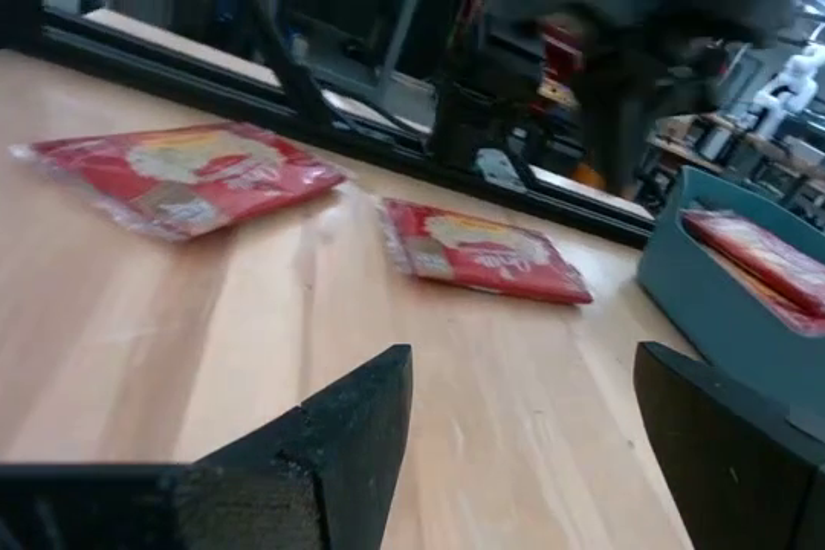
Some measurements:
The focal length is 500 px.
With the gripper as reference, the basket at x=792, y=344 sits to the right.
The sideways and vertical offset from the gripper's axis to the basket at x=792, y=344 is 215mm right and 112mm down.
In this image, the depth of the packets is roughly 386mm.
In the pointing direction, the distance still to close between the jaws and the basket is 215mm.
